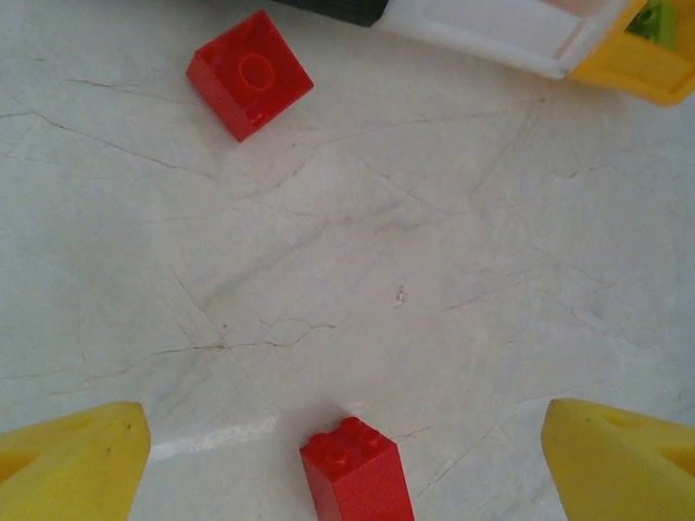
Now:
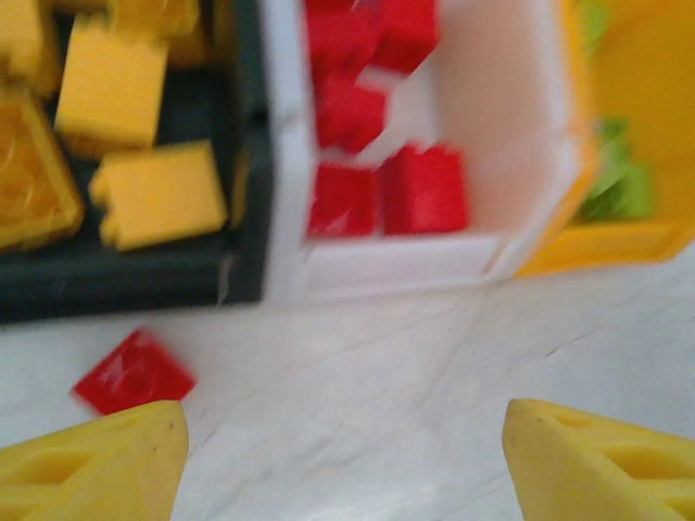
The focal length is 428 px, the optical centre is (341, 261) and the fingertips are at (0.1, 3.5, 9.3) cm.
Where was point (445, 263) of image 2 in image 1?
[533, 31]
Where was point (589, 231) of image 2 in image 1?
[639, 43]
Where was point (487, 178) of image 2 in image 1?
out of view
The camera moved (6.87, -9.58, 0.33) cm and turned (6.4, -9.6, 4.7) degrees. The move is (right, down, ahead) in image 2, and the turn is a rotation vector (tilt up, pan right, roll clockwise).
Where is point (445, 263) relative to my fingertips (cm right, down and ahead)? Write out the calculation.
Match in image 1: (533, 31)
Lens distortion: small
With the camera's turn undone = (533, 31) rotated by (-6.4, 9.6, -4.7) degrees = (594, 54)
Disparity in y = 54 − 263 = -209 px
Pixels from centre = 54 − 261 = -207 px
Depth = (focal length × move down − pixels from centre × move ahead) ÷ disparity = (428 × (-9.58) − (-207) × 0.33) ÷ (-209) = (-4100.24 − (-68.31)) ÷ (-209) = -4031.93 ÷ (-209) = 19.3 cm
Right of the camera = (x − centre x) × depth ÷ focal length = (445 − 341) × 19.3 ÷ 428 = 4.7 cm
Down from the camera = (y − centre y) × depth ÷ focal length = (263 − 261) × 19.3 ÷ 428 = 0.1 cm
From the fingertips = (right, down, depth) − fingertips = (4.7, 0.1, 19.3) − (0.1, 3.5, 9.3) = (4.6, -3.4, 10.0) cm
Between the fingers? no
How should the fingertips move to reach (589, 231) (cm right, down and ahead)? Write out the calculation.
Match in image 1: (639, 43)
Lens distortion: small
With the camera's turn undone = (639, 43) rotated by (-6.4, 9.6, -4.7) degrees = (719, 47)
Disparity in y = 47 − 231 = -184 px
Pixels from centre = 47 − 261 = -214 px
Depth = (focal length × move down − pixels from centre × move ahead) ÷ disparity = (428 × (-9.58) − (-214) × 0.33) ÷ (-184) = (-4100.24 − (-70.62)) ÷ (-184) = -4029.62 ÷ (-184) = 21.9 cm
Right of the camera = (x − centre x) × depth ÷ focal length = (589 − 341) × 21.9 ÷ 428 = 12.7 cm
Down from the camera = (y − centre y) × depth ÷ focal length = (231 − 261) × 21.9 ÷ 428 = -1.5 cm
From the fingertips = (right, down, depth) − fingertips = (12.7, -1.5, 21.9) − (0.1, 3.5, 9.3) = (12.6, -5.0, 12.6) cm
Between the fingers? no
